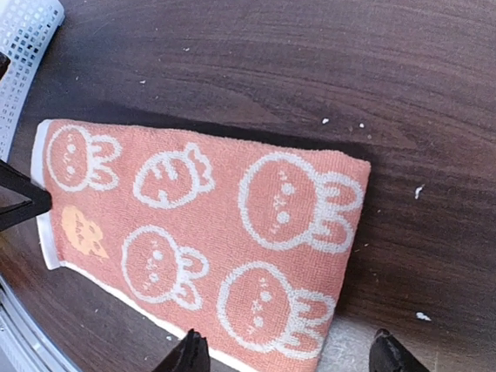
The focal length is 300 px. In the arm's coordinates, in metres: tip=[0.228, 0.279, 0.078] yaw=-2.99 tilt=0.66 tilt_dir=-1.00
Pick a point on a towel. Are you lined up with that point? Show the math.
Towel: at (221, 236)
Spot straight below the gripper: (316, 315)
Gap right in the picture ≈ -0.048 m
Gap up in the picture ≈ 0.041 m
Picture right, in the arm's axes = (cos(yaw), sin(yaw)) = (cos(-2.99), sin(-2.99)) = (-0.989, -0.151)
Picture up, in the arm's axes = (-sin(yaw), cos(yaw)) = (0.151, -0.989)
Move = gap right × picture right + gap up × picture up = -0.048 × (-0.989, -0.151) + 0.041 × (0.151, -0.989) = (0.054, -0.033) m
New position = tip + move = (0.228, 0.279) + (0.054, -0.033) = (0.282, 0.246) m
Length of the move = √(0.054² + (-0.033)²) = 0.063 m
Lined up (within 0.02 m)? 0.063 ≥ 0.02, so no
